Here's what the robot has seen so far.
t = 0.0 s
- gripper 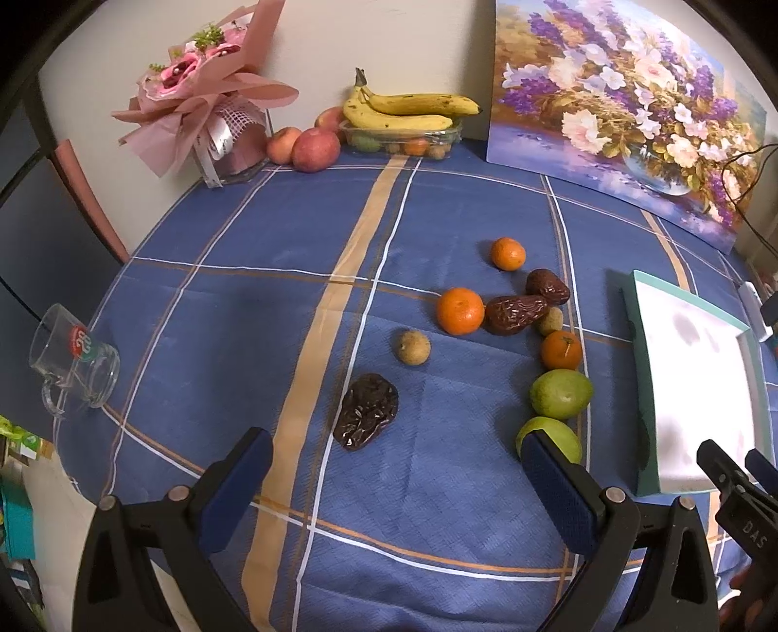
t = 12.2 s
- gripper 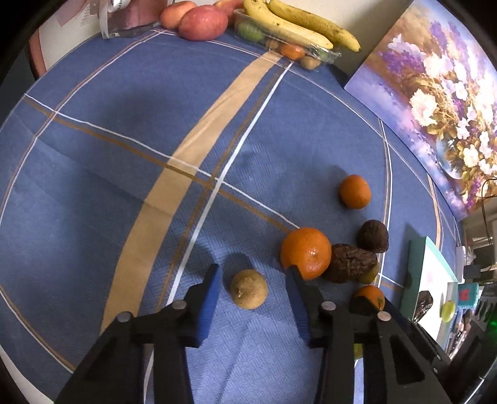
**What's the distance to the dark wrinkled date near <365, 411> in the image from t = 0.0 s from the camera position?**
roughly 19 centimeters

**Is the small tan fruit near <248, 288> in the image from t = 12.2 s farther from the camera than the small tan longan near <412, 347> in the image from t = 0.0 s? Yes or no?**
no

